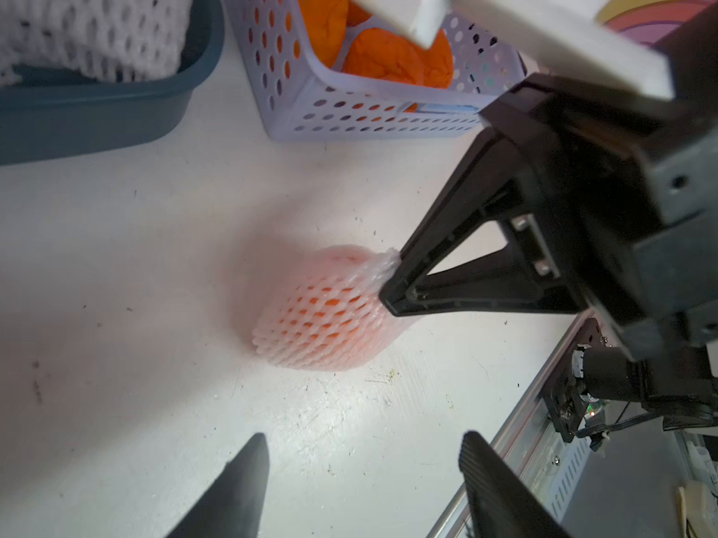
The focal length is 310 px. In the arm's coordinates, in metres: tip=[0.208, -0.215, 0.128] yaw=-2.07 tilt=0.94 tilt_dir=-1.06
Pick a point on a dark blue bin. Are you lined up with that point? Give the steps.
Dark blue bin: pixel (64, 115)
Spot straight below the gripper: (252, 412)
Offset right in the picture ≈ -0.096 m
Offset up in the picture ≈ 0.107 m
Picture right, in the arm's axes = (cos(yaw), sin(yaw)) = (cos(-2.07), sin(-2.07)) = (-0.479, -0.878)
Picture up, in the arm's axes = (-sin(yaw), cos(yaw)) = (0.878, -0.479)
Move = offset right × picture right + offset up × picture up = -0.096 × (-0.479, -0.878) + 0.107 × (0.878, -0.479) = (0.140, 0.033) m
Goal = tip + move = (0.208, -0.215) + (0.140, 0.033) = (0.348, -0.182) m
Length of the move = √(0.140² + 0.033²) = 0.144 m
Lined up (within 0.02 m)? 0.144 ≥ 0.02, so no
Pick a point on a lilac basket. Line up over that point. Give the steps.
Lilac basket: pixel (318, 103)
Spot straight below the gripper: (252, 412)
Offset right in the picture ≈ 0.006 m
Offset up in the picture ≈ 0.167 m
Picture right, in the arm's axes = (cos(yaw), sin(yaw)) = (cos(-2.07), sin(-2.07)) = (-0.479, -0.878)
Picture up, in the arm's axes = (-sin(yaw), cos(yaw)) = (0.878, -0.479)
Move = offset right × picture right + offset up × picture up = 0.006 × (-0.479, -0.878) + 0.167 × (0.878, -0.479) = (0.144, -0.085) m
Goal = tip + move = (0.208, -0.215) + (0.144, -0.085) = (0.352, -0.300) m
Length of the move = √(0.144² + (-0.085)²) = 0.167 m
Lined up before the move (within 0.02 m)? 0.167 ≥ 0.02, so no
